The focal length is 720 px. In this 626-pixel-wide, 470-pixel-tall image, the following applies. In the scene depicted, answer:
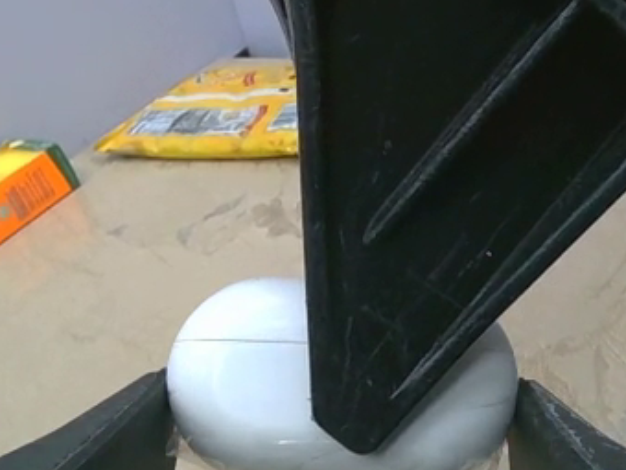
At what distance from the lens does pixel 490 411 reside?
0.13 meters

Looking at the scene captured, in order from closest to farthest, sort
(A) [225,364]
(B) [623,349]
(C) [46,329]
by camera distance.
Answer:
1. (A) [225,364]
2. (B) [623,349]
3. (C) [46,329]

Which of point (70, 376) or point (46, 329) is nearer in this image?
point (70, 376)

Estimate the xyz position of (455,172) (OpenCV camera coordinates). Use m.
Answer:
(0.023, -0.010, 0.113)

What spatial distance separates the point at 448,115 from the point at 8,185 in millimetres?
616

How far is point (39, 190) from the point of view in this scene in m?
0.68

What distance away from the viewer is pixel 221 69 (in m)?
0.83

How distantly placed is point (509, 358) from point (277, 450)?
0.151ft

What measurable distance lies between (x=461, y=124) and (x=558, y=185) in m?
0.02

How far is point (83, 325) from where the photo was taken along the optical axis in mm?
517

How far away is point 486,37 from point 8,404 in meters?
0.44

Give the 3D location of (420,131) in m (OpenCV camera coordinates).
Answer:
(0.017, -0.016, 0.113)

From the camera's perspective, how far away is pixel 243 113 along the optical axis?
702 millimetres

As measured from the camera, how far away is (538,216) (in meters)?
0.11

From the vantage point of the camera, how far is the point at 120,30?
2.672ft

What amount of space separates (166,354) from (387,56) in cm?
38.2

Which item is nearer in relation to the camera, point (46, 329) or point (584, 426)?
point (584, 426)

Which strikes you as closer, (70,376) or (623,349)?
(623,349)

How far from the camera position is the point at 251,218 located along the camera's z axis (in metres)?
0.58

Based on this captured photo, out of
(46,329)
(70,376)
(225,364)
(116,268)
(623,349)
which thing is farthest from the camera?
(116,268)

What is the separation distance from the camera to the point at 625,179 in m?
0.10

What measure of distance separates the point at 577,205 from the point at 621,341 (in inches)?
11.51

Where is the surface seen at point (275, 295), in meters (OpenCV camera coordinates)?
(-0.007, 0.011, 0.135)
